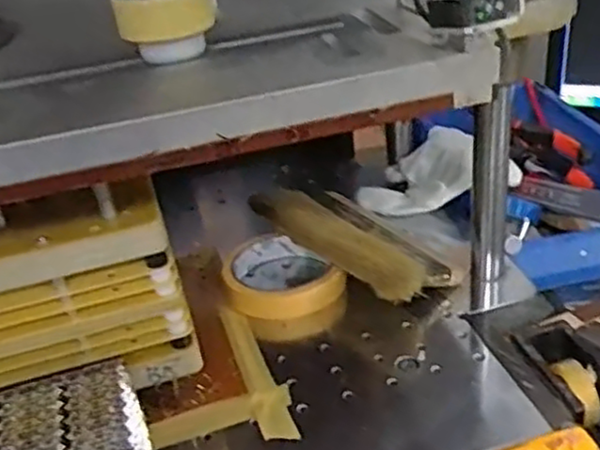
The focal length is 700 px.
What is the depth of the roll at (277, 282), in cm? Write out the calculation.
Endpoints: (221, 280), (347, 280)
Real size ≈ 9.8 cm
Size in pixels = 347 - 221 = 126 px
Distance = focal length * real size / size in pixels = 700 * 9.8 / 126 = 54.4 cm
